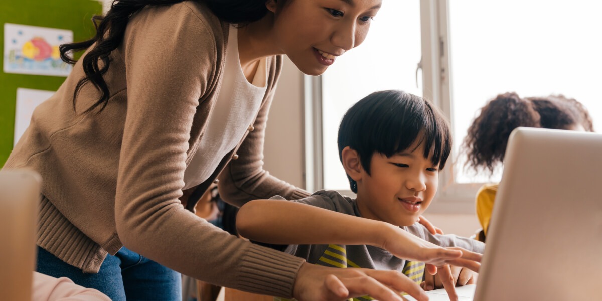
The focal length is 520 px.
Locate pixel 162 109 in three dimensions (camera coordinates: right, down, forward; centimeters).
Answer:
(-19, -6, 70)

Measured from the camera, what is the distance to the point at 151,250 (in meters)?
0.67

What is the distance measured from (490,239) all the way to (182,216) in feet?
1.24

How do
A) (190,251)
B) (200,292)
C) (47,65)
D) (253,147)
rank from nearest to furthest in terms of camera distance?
(190,251) → (253,147) → (200,292) → (47,65)

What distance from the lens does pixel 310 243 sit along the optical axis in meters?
0.79

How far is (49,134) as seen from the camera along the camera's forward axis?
860 millimetres

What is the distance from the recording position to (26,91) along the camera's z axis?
9.40ft

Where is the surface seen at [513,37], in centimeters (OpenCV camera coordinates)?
(83, -44, 204)

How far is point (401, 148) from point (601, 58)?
1.19 metres

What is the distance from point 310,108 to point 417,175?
2.09m

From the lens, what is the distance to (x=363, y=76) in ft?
9.14

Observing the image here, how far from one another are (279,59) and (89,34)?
95.3 inches

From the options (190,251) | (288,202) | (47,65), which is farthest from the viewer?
(47,65)

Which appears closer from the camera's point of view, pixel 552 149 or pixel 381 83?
pixel 552 149

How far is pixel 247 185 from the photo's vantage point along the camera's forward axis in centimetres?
124

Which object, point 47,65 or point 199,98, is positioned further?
point 47,65

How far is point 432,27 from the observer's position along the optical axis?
2295 mm

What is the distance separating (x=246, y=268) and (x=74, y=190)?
37 centimetres

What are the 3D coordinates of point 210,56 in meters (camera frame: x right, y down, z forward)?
(-0.13, -0.14, 0.78)

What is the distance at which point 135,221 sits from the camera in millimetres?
673

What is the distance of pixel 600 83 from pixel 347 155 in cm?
119

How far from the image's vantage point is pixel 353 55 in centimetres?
288

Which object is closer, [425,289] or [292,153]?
[425,289]
